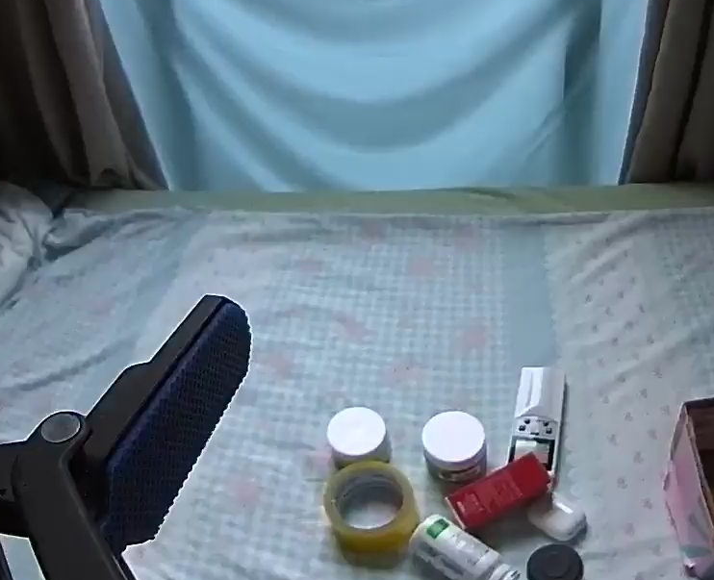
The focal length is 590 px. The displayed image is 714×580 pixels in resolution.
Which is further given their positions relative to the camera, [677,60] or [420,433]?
[677,60]

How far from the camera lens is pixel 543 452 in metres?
0.63

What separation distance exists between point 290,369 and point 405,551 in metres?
0.30

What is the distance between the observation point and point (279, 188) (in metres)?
1.41

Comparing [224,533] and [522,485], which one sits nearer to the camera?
[522,485]

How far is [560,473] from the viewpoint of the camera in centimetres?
62.3

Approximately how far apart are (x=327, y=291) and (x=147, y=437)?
0.82 metres

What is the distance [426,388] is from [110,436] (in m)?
0.68

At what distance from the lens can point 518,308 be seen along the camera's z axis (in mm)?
823

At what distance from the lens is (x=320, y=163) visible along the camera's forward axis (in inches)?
52.67

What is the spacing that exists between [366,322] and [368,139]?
56.8 cm

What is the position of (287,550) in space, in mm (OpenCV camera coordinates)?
(-89, 289, 607)

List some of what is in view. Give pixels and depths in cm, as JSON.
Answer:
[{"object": "white bottle", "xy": [464, 556], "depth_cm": 53.3}, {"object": "blue cloth", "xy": [365, 9], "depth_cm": 108.8}, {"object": "red box", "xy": [500, 493], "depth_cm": 57.8}, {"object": "small white case", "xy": [557, 519], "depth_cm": 56.6}, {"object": "white remote", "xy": [534, 413], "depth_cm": 67.4}, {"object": "yellow tape roll", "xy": [369, 509], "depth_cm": 63.6}]

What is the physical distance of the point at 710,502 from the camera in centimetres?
45.0

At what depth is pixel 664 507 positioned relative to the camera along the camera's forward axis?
55.7 cm

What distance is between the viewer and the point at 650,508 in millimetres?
561

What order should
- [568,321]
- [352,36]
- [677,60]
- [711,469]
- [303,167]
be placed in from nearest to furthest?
[711,469] < [568,321] < [677,60] < [352,36] < [303,167]

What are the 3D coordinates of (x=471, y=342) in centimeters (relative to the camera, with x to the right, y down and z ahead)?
(15.1, 7.3, 79.0)
